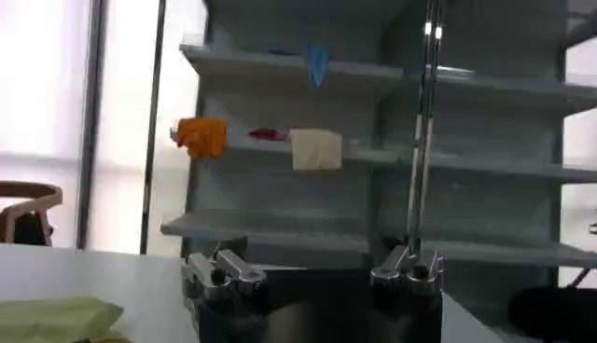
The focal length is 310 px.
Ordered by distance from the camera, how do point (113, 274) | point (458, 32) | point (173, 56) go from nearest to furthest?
point (113, 274), point (458, 32), point (173, 56)

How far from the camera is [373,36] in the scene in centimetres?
157.7

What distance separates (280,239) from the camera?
1.180 metres

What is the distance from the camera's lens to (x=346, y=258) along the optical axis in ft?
5.080

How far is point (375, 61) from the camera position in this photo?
5.211ft

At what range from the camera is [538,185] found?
5.044 ft

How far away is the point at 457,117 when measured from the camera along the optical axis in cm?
151.5

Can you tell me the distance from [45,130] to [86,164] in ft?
1.065

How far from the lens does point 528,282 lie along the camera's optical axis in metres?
1.517

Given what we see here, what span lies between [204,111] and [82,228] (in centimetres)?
102.6

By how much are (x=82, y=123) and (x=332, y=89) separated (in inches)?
56.70

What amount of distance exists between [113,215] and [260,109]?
107.0 cm

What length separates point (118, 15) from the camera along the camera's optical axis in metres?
1.736

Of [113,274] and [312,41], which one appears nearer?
[113,274]

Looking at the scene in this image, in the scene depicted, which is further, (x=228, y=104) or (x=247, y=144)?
(x=228, y=104)

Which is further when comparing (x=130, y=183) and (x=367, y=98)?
(x=130, y=183)

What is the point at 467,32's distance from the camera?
53.11 inches

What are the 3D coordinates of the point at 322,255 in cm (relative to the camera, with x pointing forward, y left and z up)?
(154.2, -10.1, -39.0)

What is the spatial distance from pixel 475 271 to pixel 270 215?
103.1cm

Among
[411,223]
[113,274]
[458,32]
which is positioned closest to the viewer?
[113,274]

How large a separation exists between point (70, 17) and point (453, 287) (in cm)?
252.5

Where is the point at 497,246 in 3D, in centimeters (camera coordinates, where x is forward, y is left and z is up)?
(135.7, -86.6, -30.5)

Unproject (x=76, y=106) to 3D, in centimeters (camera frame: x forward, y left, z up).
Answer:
(177.3, 130.6, 41.0)
